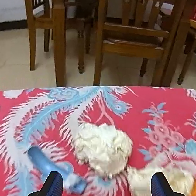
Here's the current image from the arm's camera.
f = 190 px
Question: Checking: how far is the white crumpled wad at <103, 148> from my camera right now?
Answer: 18.4 cm.

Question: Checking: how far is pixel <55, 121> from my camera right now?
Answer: 26.5 cm.

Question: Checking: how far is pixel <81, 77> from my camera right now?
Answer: 135.2 cm.

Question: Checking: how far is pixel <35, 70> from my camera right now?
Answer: 143.7 cm.

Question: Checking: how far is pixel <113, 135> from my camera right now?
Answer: 19.1 cm.

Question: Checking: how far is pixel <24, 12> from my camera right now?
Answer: 211.1 cm.

